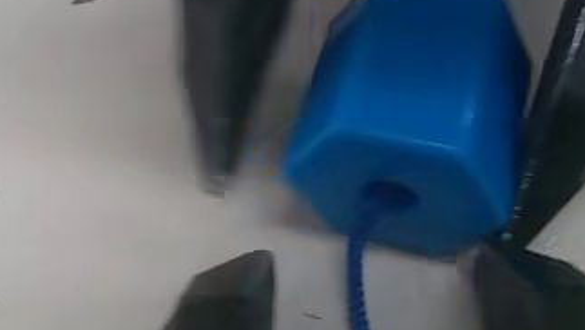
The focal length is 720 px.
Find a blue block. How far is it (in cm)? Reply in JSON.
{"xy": [413, 104], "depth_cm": 9.0}
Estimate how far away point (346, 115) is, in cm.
9.0
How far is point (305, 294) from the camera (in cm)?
10.2
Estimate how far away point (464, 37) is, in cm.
9.5
